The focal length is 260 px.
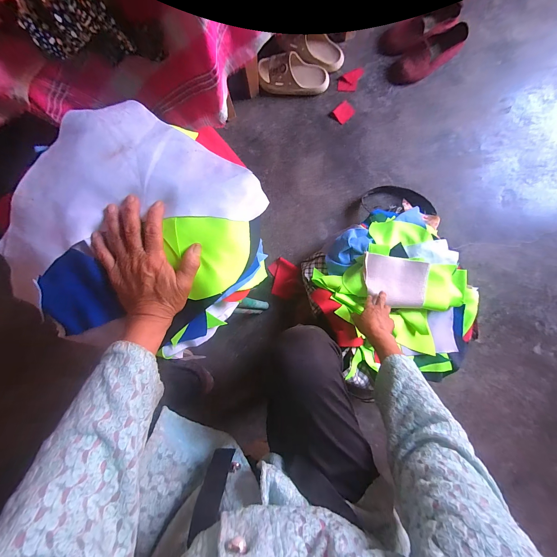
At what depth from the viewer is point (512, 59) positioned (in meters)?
0.783

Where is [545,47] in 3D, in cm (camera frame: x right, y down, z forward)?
(82.7, -71.7, 79.2)

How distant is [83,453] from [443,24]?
49.22 inches

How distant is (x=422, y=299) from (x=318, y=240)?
33.2cm

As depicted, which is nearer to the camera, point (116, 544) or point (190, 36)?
point (116, 544)

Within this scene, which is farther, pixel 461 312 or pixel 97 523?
pixel 461 312

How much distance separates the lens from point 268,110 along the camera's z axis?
814 millimetres

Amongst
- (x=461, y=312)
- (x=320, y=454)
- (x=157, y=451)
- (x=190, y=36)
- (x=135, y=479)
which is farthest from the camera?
(x=461, y=312)

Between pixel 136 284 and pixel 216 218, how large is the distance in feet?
0.427

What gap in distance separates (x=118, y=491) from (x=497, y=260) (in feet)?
3.334

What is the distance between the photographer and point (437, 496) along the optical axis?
238mm

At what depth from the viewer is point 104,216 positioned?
329 mm

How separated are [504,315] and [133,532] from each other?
97.9 centimetres

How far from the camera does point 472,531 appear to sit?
198mm

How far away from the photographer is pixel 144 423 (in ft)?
0.928

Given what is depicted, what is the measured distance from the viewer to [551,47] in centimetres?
79.3

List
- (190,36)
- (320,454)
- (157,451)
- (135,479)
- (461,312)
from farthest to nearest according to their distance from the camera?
(461,312) > (190,36) > (157,451) > (320,454) > (135,479)

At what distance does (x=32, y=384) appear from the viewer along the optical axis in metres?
1.005

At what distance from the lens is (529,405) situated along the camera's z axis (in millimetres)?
766

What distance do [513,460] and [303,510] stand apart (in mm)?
885

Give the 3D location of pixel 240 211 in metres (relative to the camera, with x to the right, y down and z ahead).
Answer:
(-0.052, -0.093, 0.353)

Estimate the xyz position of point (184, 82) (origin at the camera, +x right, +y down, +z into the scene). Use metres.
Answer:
(-0.197, -0.411, 0.536)

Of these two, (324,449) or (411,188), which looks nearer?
(324,449)
